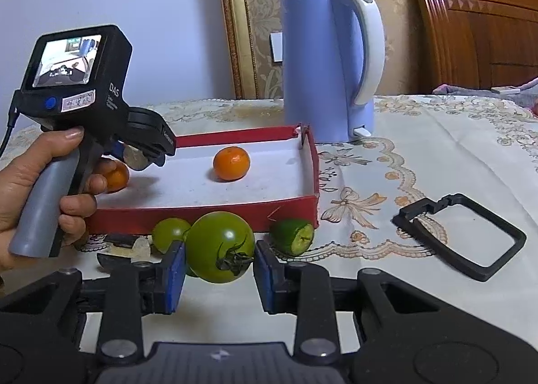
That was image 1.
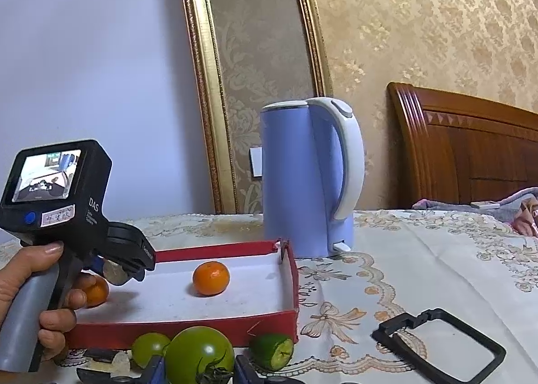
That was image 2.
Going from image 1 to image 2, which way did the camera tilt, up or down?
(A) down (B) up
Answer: (B) up
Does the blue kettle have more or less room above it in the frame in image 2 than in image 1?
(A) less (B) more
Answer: (B) more
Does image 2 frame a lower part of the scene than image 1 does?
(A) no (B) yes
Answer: (A) no
